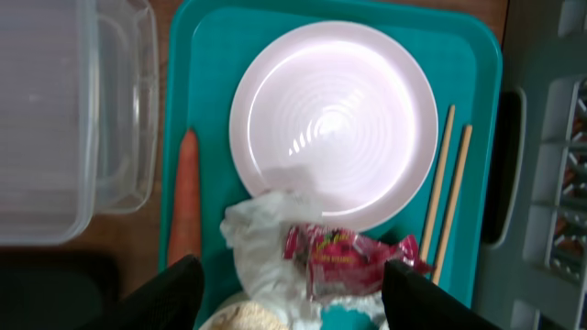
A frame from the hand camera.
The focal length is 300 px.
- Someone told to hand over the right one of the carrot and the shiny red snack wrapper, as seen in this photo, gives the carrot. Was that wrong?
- Yes
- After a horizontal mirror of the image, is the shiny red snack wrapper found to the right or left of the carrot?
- Left
